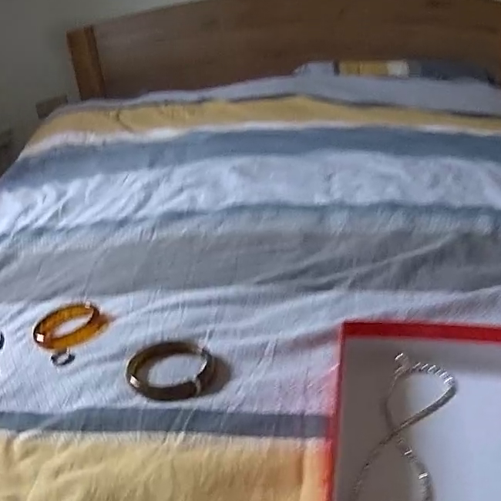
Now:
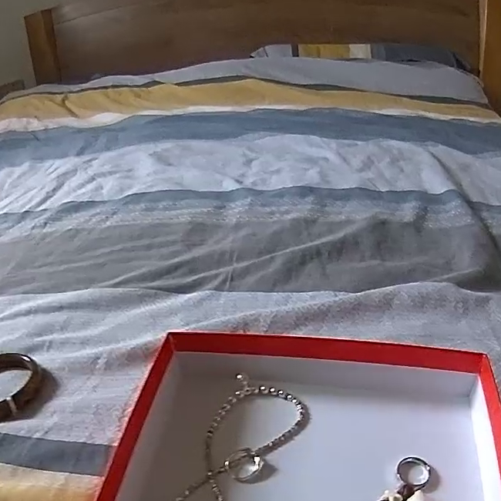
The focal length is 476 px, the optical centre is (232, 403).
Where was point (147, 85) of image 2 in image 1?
[199, 101]
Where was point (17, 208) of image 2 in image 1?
[112, 215]
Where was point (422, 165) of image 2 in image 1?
[482, 182]
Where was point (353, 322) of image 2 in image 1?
[470, 316]
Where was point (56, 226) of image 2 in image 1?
[166, 231]
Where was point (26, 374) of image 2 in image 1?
[199, 358]
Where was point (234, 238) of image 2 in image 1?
[347, 246]
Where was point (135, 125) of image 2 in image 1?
[197, 140]
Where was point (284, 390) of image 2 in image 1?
[432, 366]
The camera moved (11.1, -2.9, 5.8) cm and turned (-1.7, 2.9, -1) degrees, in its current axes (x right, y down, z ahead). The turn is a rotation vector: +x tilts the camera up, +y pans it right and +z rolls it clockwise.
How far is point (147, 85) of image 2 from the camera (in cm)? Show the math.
In image 1: (199, 101)
Lens distortion: too large to triangulate
Depth by eye ~ 122.7 cm
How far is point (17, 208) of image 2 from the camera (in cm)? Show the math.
In image 1: (112, 215)
Lens distortion: too large to triangulate
Depth by eye ~ 65.3 cm
